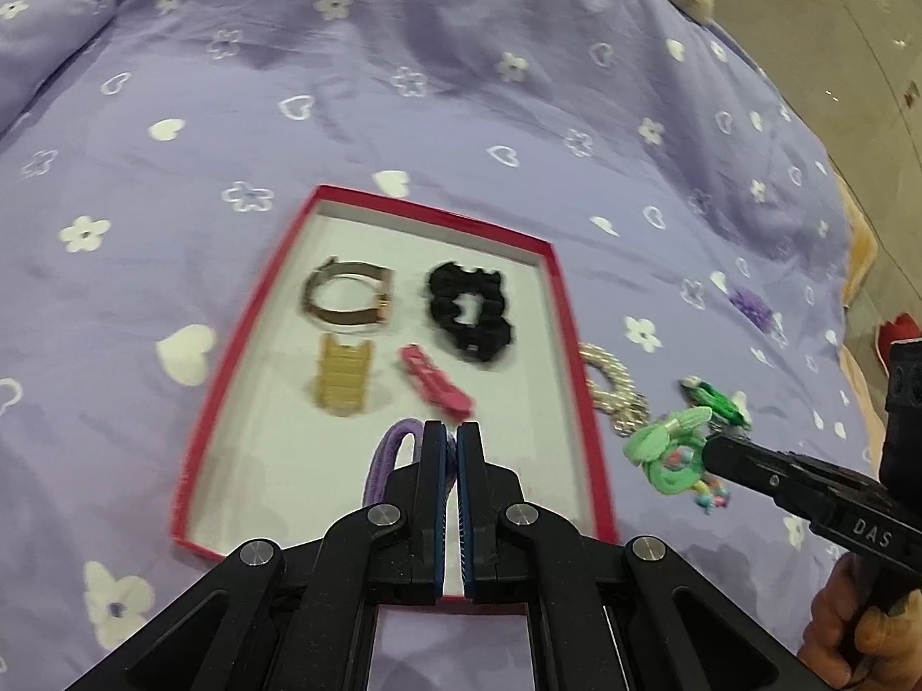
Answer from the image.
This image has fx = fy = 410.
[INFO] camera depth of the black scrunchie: 26.7 centimetres
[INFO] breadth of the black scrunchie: 5.3 centimetres
